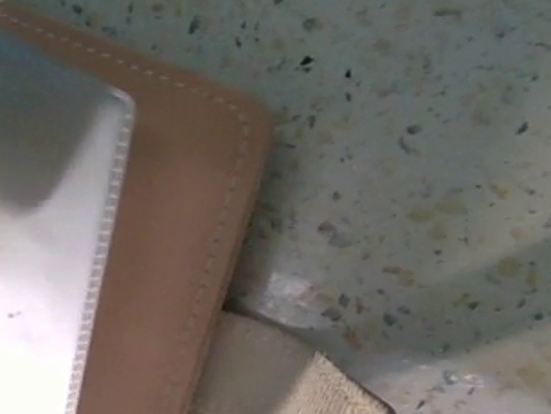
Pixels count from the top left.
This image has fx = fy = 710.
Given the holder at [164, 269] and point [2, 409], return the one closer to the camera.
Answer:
the holder at [164, 269]
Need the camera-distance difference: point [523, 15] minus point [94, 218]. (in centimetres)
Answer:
-2.1 cm
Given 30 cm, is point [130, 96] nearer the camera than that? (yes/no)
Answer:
yes
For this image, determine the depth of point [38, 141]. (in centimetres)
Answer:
12.9 cm
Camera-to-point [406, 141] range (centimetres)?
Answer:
11.8 cm
